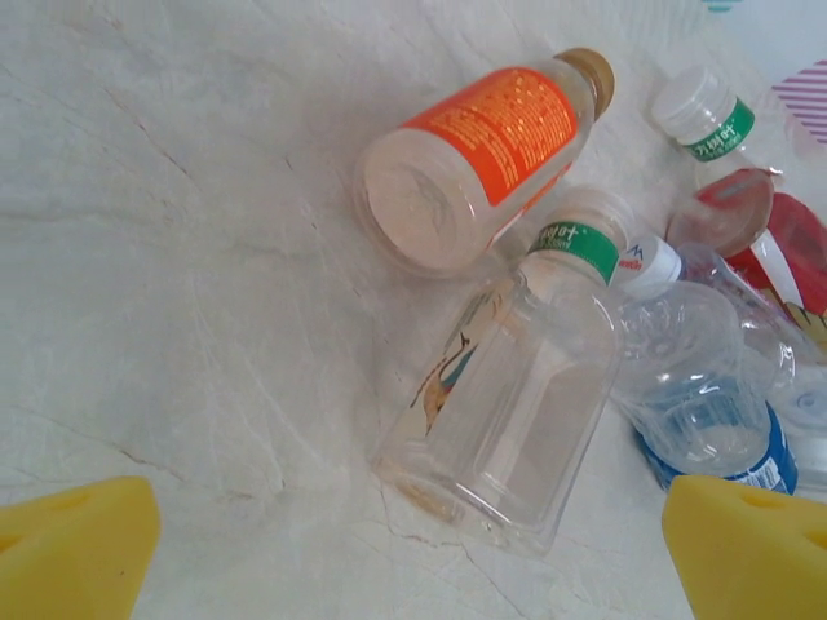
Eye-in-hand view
Which is it for the green label at [737, 128] to reach the orange label at [512, 119]: farther from the camera, or closer to it? closer
Going by the photo, to move the orange label at [512, 119] to where the green label at [737, 128] is, would you go right or left? right
